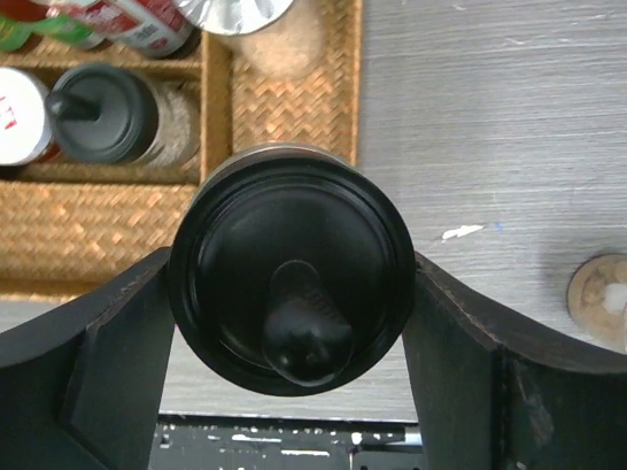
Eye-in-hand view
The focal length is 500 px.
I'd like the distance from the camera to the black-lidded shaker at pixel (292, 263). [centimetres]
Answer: ~11.8 centimetres
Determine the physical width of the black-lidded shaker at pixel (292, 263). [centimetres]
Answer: ~6.0 centimetres
